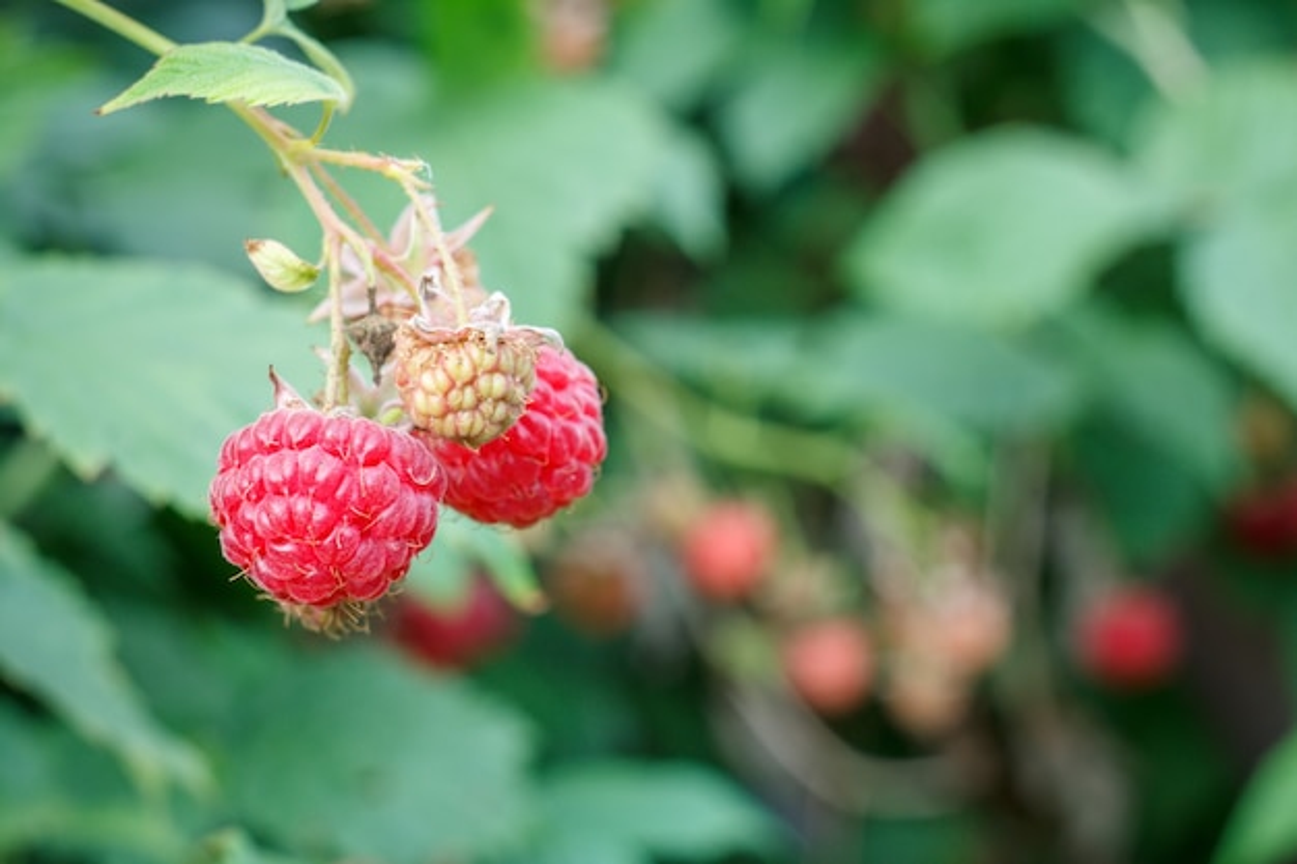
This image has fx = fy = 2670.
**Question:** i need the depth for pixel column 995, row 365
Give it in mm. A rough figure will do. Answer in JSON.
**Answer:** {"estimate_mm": 416}

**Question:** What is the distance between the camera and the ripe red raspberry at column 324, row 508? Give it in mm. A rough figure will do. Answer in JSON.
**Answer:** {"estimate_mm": 198}

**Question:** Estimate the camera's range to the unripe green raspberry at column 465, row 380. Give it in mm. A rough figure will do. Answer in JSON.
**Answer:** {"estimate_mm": 191}

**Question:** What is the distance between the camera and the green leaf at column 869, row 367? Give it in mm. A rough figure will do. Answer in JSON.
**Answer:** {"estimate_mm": 403}

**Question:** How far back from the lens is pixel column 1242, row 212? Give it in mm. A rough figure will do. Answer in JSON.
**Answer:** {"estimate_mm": 380}

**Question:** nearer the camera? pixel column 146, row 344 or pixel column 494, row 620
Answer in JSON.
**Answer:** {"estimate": "pixel column 146, row 344"}

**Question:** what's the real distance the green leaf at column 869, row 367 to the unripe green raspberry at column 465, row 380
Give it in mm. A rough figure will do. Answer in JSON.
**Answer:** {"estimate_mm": 216}

